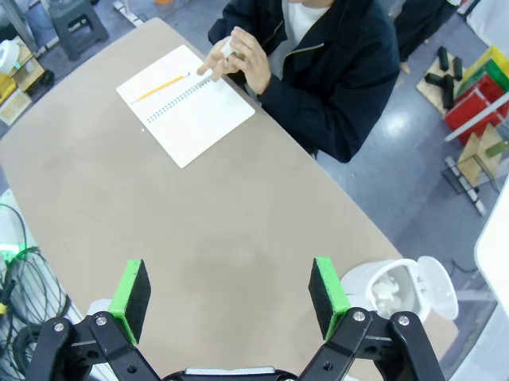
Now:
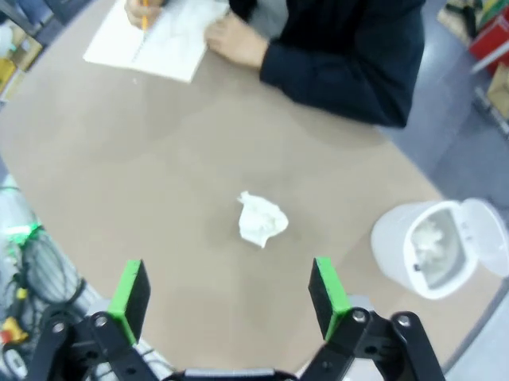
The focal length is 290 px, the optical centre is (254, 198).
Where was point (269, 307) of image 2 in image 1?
[244, 345]
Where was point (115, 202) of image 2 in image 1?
[112, 238]
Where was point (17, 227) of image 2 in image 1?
[7, 245]
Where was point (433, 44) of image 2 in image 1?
[412, 113]
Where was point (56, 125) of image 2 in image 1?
[63, 156]
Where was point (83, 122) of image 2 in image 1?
[89, 159]
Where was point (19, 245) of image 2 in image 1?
[6, 262]
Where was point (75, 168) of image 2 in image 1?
[77, 200]
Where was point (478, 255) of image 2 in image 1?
[431, 304]
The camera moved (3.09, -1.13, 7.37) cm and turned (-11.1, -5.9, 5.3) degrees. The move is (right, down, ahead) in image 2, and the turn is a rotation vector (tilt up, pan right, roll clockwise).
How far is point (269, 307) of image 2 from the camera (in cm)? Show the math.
Same point in image 1: (244, 345)
Lens distortion: too large to triangulate
Estimated depth ~ 48.1 cm
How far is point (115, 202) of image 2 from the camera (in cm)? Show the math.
Same point in image 1: (112, 238)
Lens distortion: too large to triangulate
Estimated depth ~ 49.9 cm
